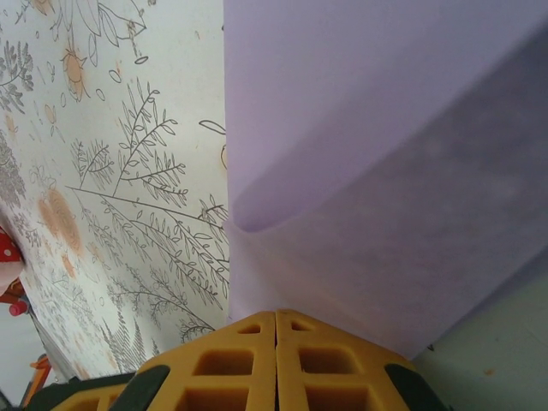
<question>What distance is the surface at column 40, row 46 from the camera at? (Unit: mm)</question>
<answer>Maybe 143 mm.</answer>
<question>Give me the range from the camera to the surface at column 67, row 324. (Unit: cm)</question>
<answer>The camera is 35.0 cm from the surface at column 67, row 324.</answer>
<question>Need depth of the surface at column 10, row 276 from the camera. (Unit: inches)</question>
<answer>I'd say 15.5 in.</answer>
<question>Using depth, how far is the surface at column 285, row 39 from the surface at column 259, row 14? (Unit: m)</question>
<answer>~0.008 m</answer>
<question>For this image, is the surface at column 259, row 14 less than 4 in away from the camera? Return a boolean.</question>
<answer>True</answer>
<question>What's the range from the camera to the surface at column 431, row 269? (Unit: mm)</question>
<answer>Roughly 59 mm.</answer>
